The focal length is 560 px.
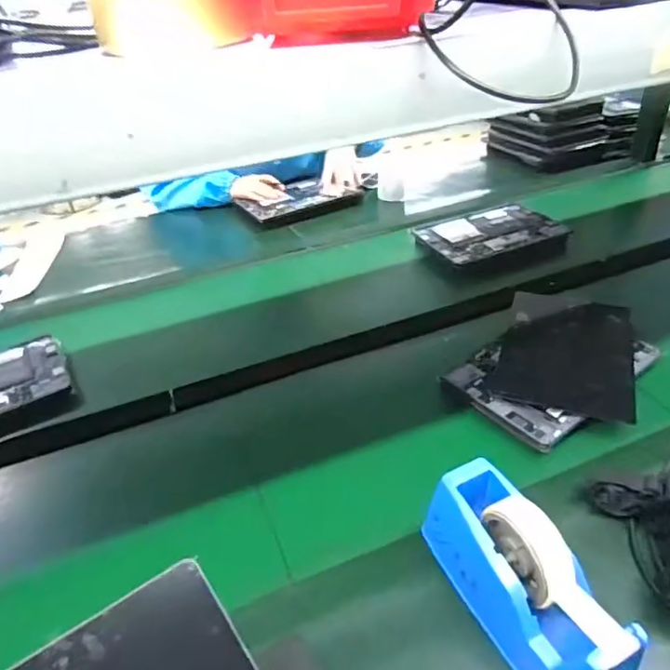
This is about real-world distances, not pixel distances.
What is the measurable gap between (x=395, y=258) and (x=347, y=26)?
31.49 inches

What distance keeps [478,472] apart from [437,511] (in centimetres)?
5.5

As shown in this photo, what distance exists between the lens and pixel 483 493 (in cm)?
52.2

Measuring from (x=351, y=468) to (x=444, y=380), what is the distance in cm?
17.0

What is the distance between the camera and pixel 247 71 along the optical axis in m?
0.34

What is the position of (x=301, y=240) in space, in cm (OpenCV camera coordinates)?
(-6.9, -19.2, 113.3)

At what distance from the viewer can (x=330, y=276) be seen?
1047mm

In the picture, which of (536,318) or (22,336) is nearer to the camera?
(536,318)

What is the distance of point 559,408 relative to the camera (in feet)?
2.21

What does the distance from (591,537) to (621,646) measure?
170 millimetres

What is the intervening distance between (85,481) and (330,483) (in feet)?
1.05

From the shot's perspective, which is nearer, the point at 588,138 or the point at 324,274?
the point at 324,274

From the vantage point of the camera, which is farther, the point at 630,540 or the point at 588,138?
the point at 588,138

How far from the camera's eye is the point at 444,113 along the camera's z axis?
1.043 ft

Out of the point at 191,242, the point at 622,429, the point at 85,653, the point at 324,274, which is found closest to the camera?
the point at 85,653

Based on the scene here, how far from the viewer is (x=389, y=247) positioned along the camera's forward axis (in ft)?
3.60

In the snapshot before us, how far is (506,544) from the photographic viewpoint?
1.556ft

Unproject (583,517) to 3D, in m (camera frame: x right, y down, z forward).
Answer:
(0.253, 0.186, 0.566)

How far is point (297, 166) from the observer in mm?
1358

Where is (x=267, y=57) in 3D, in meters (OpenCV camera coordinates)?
(-0.040, -0.167, 0.334)

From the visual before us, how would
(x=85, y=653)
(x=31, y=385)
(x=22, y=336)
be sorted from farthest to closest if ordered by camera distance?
(x=22, y=336) > (x=31, y=385) > (x=85, y=653)

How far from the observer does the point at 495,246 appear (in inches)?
40.42

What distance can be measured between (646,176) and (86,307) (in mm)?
1291
